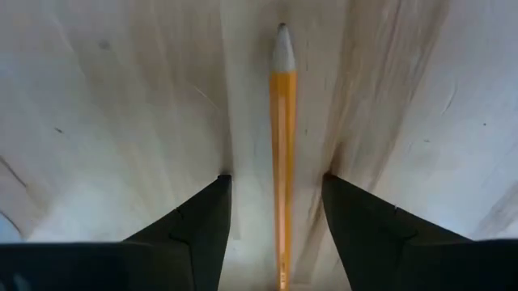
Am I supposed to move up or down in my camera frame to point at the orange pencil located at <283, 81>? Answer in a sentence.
The gripper should go up.

